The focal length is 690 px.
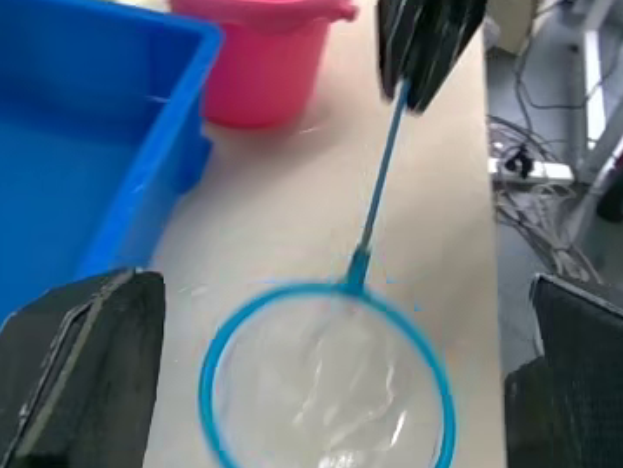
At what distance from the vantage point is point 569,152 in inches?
57.07

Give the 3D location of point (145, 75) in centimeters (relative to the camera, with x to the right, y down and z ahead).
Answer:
(-8.5, -8.0, 34.9)

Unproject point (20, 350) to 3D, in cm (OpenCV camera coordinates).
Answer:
(-2.8, 1.1, 6.5)

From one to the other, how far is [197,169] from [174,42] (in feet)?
0.20

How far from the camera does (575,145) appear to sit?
1.47m

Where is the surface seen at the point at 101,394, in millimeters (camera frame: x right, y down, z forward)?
(-20, 15, 65)

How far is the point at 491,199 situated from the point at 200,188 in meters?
0.15

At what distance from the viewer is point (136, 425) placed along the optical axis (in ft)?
0.26

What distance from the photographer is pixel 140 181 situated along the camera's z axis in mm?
250

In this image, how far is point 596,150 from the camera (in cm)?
127.4

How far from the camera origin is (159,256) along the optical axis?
0.30m

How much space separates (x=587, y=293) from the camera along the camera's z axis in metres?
0.08

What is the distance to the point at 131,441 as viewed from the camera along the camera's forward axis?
0.08 m

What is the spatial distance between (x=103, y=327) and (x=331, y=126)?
13.69 inches

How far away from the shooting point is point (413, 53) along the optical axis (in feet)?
0.92
